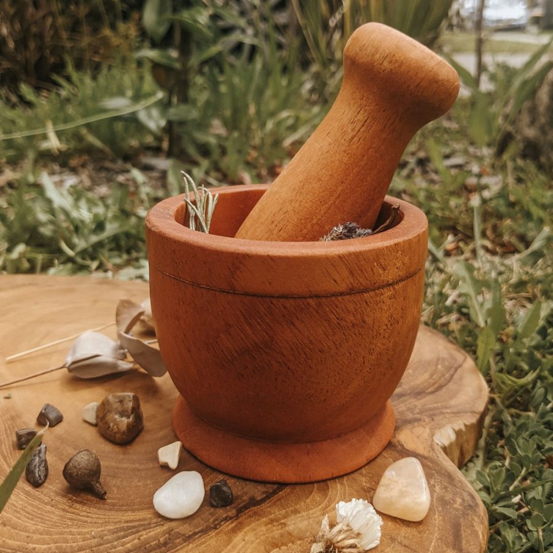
Give me the width of the rosemary sprig near column 198, row 204, please.
approximately 0.013 metres

What's the actual width across the white tumbled stone near column 403, row 491?
approximately 0.020 metres

Ignore everything else; how wide is the wooden mortar near column 284, row 338?
approximately 0.118 metres

Do you know how wide the dried seed pod near column 85, row 472 is?
approximately 0.014 metres

